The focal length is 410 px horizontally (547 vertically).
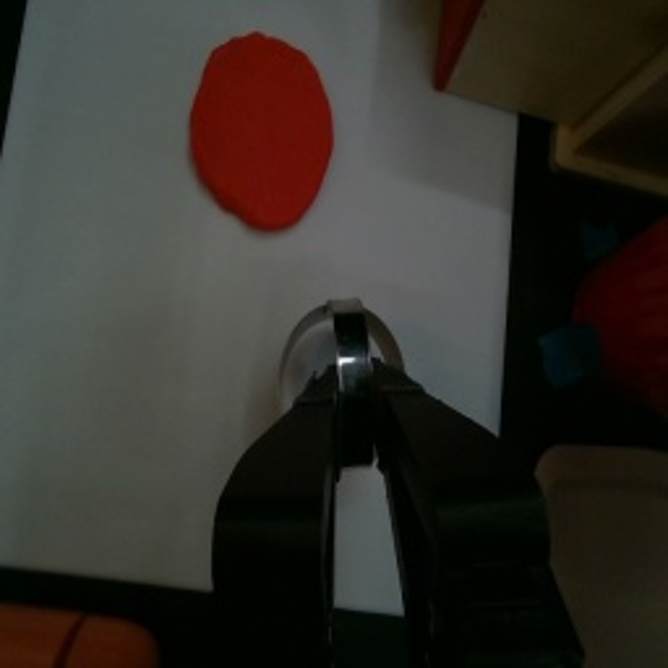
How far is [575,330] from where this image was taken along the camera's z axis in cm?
22.5

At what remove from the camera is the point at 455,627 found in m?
0.067

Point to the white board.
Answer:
(131, 340)

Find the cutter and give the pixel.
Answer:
(340, 335)

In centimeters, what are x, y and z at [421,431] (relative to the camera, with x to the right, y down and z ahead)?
(2.0, 1.7, 9.3)

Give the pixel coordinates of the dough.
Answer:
(264, 126)

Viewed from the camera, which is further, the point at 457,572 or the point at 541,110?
the point at 541,110

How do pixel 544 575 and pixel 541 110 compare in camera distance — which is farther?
pixel 541 110

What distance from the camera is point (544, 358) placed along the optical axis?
0.751 ft

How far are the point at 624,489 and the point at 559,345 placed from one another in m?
0.070

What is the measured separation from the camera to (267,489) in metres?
0.076

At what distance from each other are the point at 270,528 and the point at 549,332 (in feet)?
0.684

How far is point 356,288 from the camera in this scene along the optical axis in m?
0.220

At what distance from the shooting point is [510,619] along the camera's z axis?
0.217 ft

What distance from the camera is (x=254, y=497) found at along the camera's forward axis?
0.074 meters

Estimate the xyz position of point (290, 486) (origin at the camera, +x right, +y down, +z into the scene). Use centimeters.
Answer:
(-0.8, 2.1, 7.7)

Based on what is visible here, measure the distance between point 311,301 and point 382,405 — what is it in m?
0.111

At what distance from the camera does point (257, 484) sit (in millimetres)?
77

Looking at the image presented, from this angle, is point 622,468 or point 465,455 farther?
point 622,468

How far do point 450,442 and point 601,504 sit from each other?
192mm
